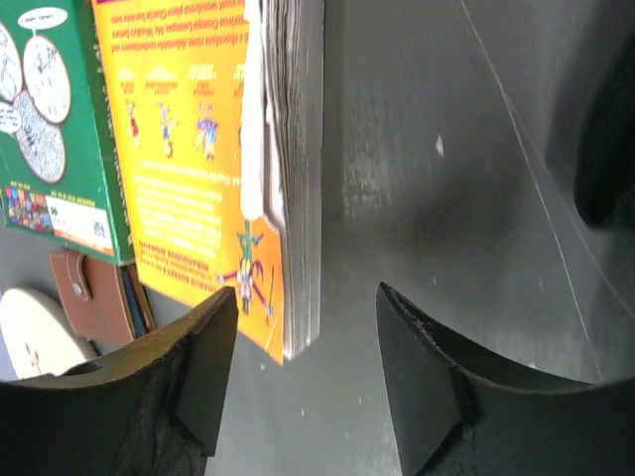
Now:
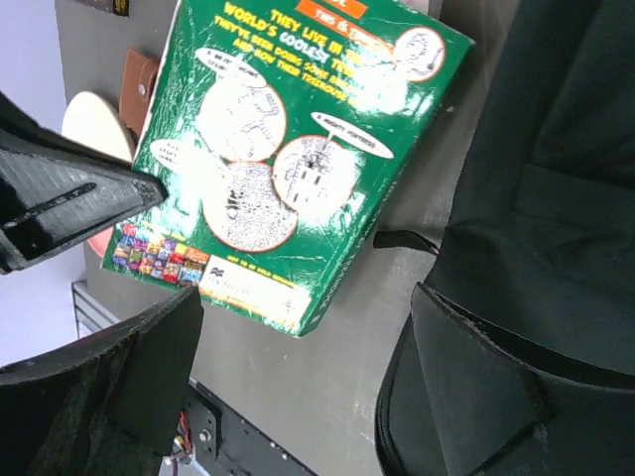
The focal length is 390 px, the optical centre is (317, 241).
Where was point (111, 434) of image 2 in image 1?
on the gripper
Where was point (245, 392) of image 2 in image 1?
out of view
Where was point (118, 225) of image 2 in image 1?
moved
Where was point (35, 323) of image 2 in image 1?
out of view
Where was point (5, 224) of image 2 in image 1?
out of view
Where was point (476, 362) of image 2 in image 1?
on the gripper
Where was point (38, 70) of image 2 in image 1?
out of view
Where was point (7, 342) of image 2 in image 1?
out of view
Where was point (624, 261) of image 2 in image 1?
out of view
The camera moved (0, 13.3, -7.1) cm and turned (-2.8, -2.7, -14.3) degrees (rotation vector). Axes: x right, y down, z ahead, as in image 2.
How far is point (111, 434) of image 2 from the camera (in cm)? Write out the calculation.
Same point in image 1: it moves with the camera, so can't triangulate
Estimated depth ≈ 8.1 cm
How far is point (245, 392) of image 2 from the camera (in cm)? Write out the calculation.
Same point in image 1: out of view, so can't triangulate
Estimated depth ≈ 39.5 cm
